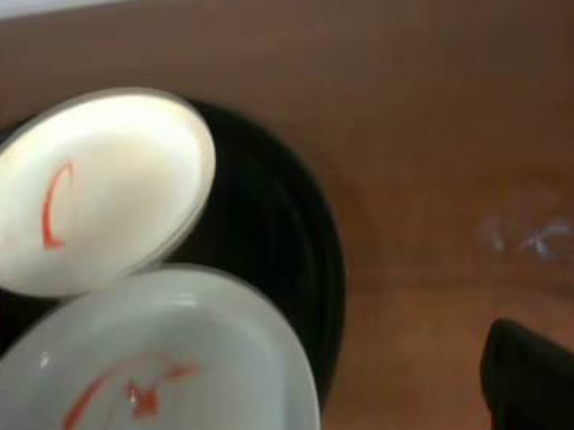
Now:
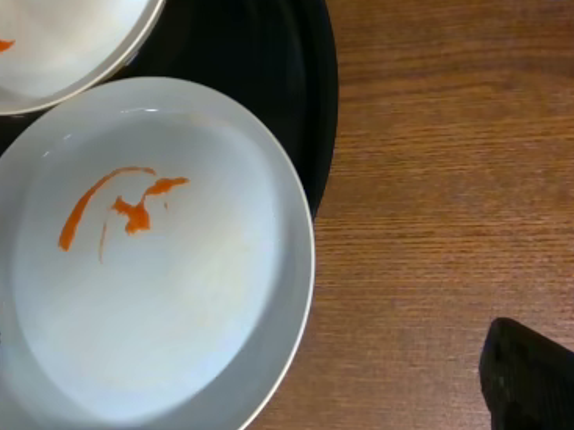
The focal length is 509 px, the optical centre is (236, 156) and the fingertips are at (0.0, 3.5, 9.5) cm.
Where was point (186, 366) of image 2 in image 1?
out of view
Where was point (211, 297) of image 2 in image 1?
out of view
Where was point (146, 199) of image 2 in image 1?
[158, 384]
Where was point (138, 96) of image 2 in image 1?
[167, 287]
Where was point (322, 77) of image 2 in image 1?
[331, 280]
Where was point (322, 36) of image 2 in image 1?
[332, 249]
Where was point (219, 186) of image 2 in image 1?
[230, 376]
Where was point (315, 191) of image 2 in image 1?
[324, 382]
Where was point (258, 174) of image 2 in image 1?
[269, 363]
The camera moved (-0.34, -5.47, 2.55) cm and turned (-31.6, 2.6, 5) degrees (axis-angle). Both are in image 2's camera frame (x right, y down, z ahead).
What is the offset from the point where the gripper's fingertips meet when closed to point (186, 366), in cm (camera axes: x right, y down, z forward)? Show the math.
In image 1: out of view, so can't triangulate
Estimated depth ≈ 23.7 cm
Right of the camera = (x - centre x) * depth / focal length = (186 - 236) * 23.7 / 509 = -2.3 cm
Down from the camera = (y - centre y) * depth / focal length = (366 - 156) * 23.7 / 509 = 9.8 cm
Offset = (right, down, depth) - fingertips = (-2.3, 9.8, 23.7) - (0.0, 3.5, 9.5) = (-2.3, 6.3, 14.2) cm
Between the fingers? no
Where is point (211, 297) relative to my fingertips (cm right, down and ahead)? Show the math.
In image 1: out of view, so can't triangulate
Estimated depth ≈ 24.1 cm
Right of the camera = (x - centre x) * depth / focal length = (211 - 236) * 24.1 / 509 = -1.2 cm
Down from the camera = (y - centre y) * depth / focal length = (297 - 156) * 24.1 / 509 = 6.7 cm
Offset = (right, down, depth) - fingertips = (-1.2, 6.7, 24.1) - (0.0, 3.5, 9.5) = (-1.2, 3.2, 14.6) cm
Between the fingers? no
